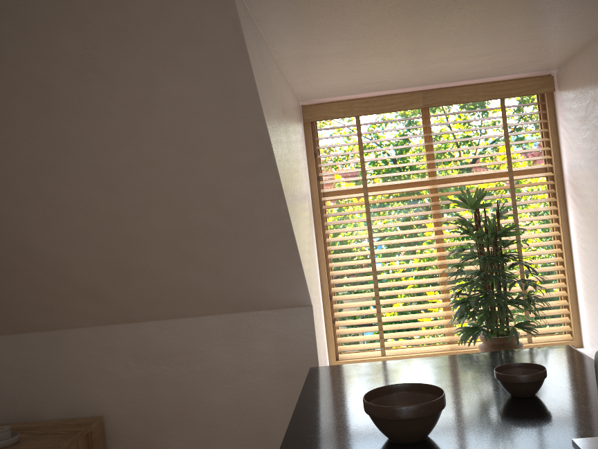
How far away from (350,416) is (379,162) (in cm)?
213

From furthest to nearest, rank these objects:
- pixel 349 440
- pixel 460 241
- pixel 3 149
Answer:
pixel 460 241, pixel 3 149, pixel 349 440

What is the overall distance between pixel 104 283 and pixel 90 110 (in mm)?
1043

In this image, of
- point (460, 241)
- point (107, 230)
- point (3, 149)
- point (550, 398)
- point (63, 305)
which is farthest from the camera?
point (460, 241)

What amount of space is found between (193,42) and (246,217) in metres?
0.84

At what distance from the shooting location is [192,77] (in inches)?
77.3

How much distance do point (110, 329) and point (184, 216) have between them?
99cm

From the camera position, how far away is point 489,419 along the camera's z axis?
5.26 ft

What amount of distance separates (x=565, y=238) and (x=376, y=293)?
113 cm

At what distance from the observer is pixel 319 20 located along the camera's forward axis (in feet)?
7.09

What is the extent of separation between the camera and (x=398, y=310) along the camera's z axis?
3523mm

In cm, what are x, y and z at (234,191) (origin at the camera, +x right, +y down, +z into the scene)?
(-25, -13, 238)

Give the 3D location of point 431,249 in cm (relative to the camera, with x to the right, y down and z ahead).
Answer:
(79, 15, 363)

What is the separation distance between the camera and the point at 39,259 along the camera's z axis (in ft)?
8.88

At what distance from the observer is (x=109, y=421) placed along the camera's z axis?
10.3ft

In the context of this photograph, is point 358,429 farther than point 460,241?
No

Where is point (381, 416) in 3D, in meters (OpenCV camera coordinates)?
(0.20, 0.46, 1.47)

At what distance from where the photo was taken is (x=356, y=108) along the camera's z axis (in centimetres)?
352

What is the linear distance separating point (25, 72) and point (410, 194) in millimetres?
2306

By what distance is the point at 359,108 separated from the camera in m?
3.52

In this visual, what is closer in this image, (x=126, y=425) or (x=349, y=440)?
(x=349, y=440)

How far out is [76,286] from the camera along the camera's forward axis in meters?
2.87

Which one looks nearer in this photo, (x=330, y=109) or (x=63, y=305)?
(x=63, y=305)
